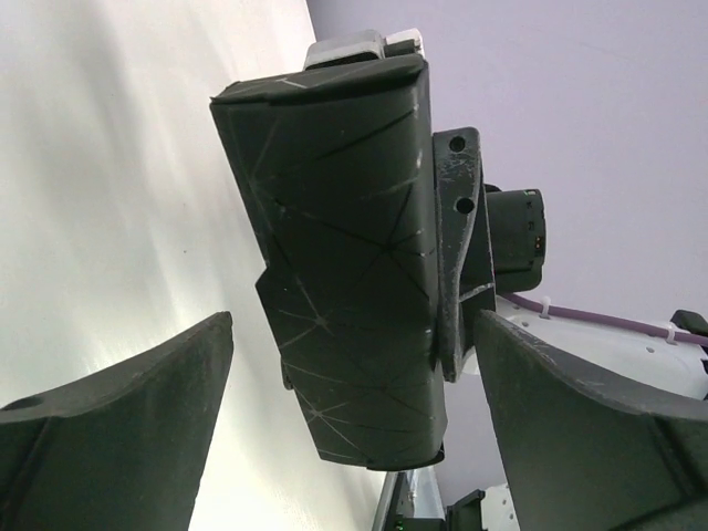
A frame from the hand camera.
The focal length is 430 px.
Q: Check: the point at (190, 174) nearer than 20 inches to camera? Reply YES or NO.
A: YES
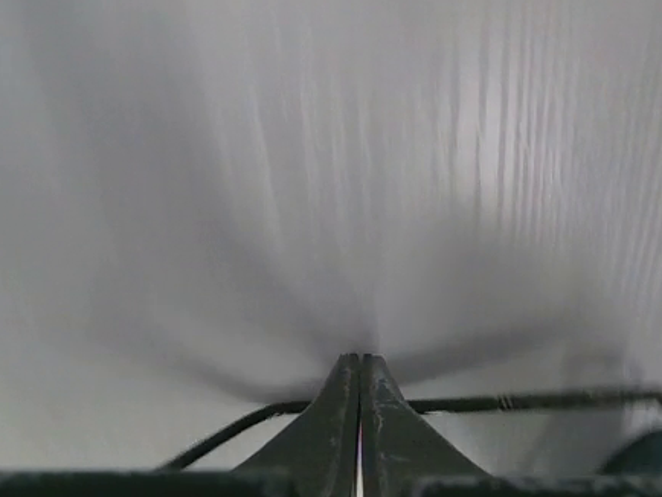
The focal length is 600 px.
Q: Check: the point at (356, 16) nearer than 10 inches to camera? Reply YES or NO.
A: YES
